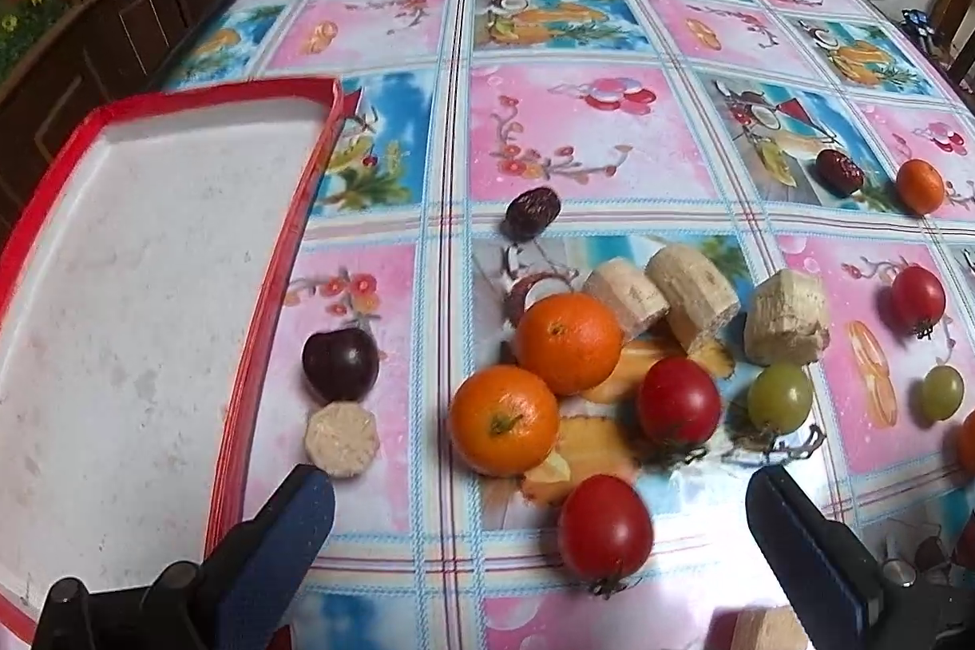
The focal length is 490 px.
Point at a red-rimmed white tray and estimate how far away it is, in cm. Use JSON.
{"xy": [117, 345], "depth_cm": 16.4}
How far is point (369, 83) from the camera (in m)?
0.266
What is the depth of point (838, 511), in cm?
15.7
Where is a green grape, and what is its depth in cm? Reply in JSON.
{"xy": [778, 403], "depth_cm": 15.7}
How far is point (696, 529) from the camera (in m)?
0.155
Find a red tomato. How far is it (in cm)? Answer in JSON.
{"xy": [676, 406], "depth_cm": 15.1}
